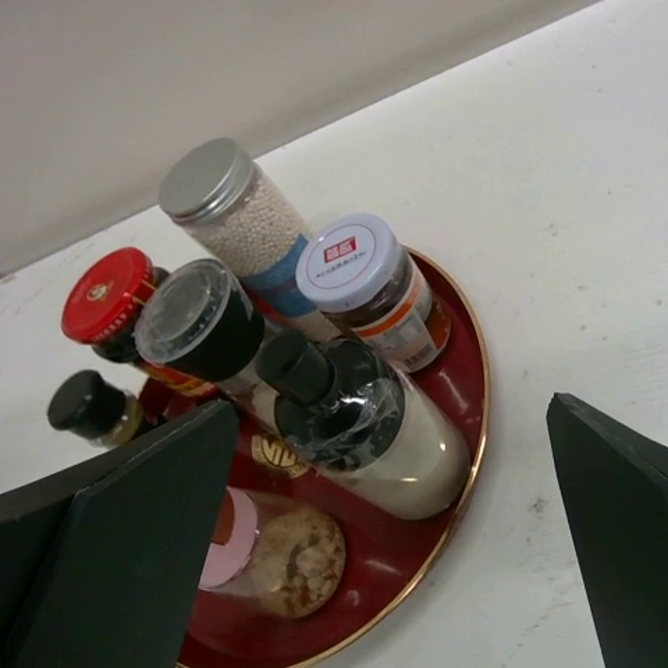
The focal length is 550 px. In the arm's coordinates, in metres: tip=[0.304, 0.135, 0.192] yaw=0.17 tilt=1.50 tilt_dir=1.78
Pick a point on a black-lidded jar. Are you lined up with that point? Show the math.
Black-lidded jar: pixel (89, 407)
Spot straight below the gripper: (551, 552)
Gap right in the picture ≈ -0.235 m
Gap up in the picture ≈ 0.085 m
Picture right, in the arm's axes = (cos(yaw), sin(yaw)) = (cos(0.17), sin(0.17)) = (0.986, 0.169)
Picture up, in the arm's axes = (-sin(yaw), cos(yaw)) = (-0.169, 0.986)
Move = gap right * picture right + gap up * picture up = -0.235 * (0.986, 0.169) + 0.085 * (-0.169, 0.986) = (-0.246, 0.044) m
Target = tip + move = (0.304, 0.135) + (-0.246, 0.044) = (0.058, 0.179) m
Length of the move = sqrt((-0.246)^2 + 0.044^2) = 0.250 m
Lined up (within 0.02 m)? 0.250 >= 0.02, so no
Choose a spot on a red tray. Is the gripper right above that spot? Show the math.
Red tray: pixel (393, 553)
Spot straight below the gripper: (551, 552)
Gap right in the picture ≈ -0.086 m
Gap up in the picture ≈ 0.009 m
Picture right, in the arm's axes = (cos(yaw), sin(yaw)) = (cos(0.17), sin(0.17)) = (0.986, 0.169)
Picture up, in the arm's axes = (-sin(yaw), cos(yaw)) = (-0.169, 0.986)
Move = gap right * picture right + gap up * picture up = -0.086 * (0.986, 0.169) + 0.009 * (-0.169, 0.986) = (-0.086, -0.006) m
Target = tip + move = (0.304, 0.135) + (-0.086, -0.006) = (0.218, 0.129) m
Length of the move = sqrt((-0.086)^2 + (-0.006)^2) = 0.086 m
Lined up (within 0.02 m)? 0.086 >= 0.02, so no
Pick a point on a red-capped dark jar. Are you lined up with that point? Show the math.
Red-capped dark jar: pixel (102, 312)
Spot straight below the gripper: (551, 552)
Gap right in the picture ≈ -0.199 m
Gap up in the picture ≈ 0.121 m
Picture right, in the arm's axes = (cos(yaw), sin(yaw)) = (cos(0.17), sin(0.17)) = (0.986, 0.169)
Picture up, in the arm's axes = (-sin(yaw), cos(yaw)) = (-0.169, 0.986)
Move = gap right * picture right + gap up * picture up = -0.199 * (0.986, 0.169) + 0.121 * (-0.169, 0.986) = (-0.217, 0.086) m
Target = tip + move = (0.304, 0.135) + (-0.217, 0.086) = (0.087, 0.221) m
Length of the move = sqrt((-0.217)^2 + 0.086^2) = 0.233 m
Lined up (within 0.02 m)? 0.233 >= 0.02, so no
